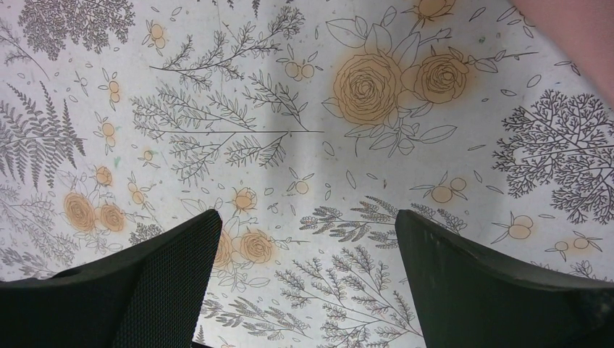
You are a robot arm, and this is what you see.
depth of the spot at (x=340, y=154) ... 0.201 meters
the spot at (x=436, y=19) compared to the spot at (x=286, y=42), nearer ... the spot at (x=436, y=19)
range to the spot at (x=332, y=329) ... 0.240 meters
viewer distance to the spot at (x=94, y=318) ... 0.063 meters
